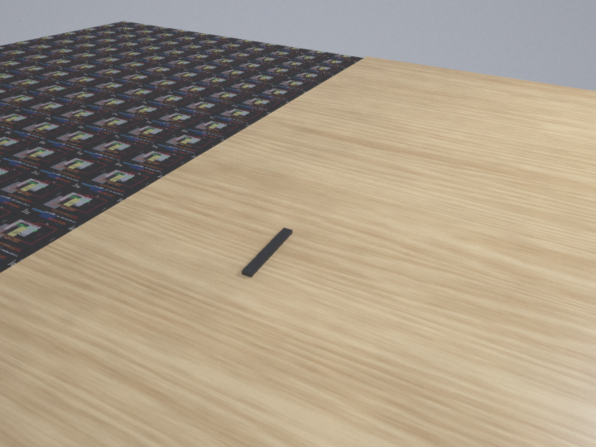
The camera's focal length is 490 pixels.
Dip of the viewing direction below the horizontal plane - 32°
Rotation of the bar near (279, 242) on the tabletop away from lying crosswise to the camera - 64°
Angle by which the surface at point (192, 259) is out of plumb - 90°
